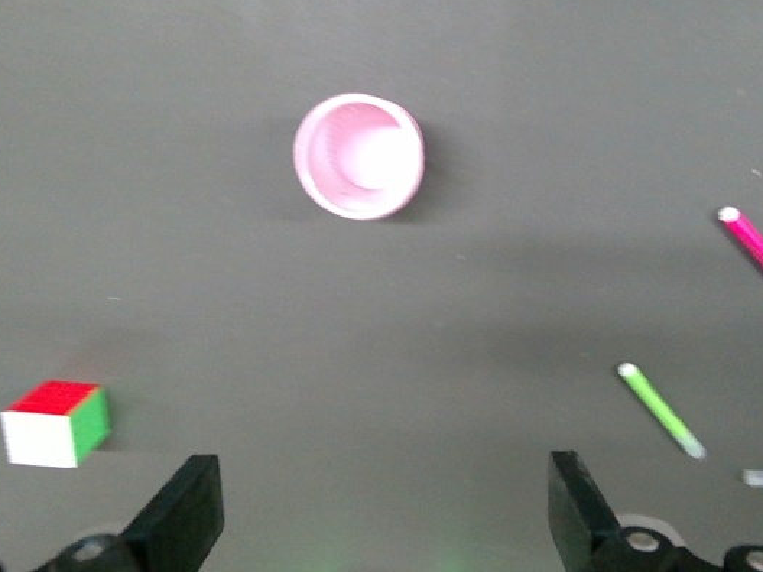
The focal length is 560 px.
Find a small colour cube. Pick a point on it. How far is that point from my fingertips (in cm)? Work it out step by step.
Where the fingertips would meet: pixel (386, 489), depth: about 16.4 cm
Small colour cube: pixel (54, 422), depth: about 53.3 cm
Forward = object depth - fingertip depth = 53.3 - 16.4 = 36.9 cm
Right of the fingertips: about -34.3 cm
Down from the fingertips: about 7.7 cm
Total distance = sqrt(forward^2 + right^2 + down^2) = sqrt(36.9^2 + (-34.3)^2 + 7.7^2) = 51.0 cm
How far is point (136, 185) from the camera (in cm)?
51.4
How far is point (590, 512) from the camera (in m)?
0.118
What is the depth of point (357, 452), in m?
0.596
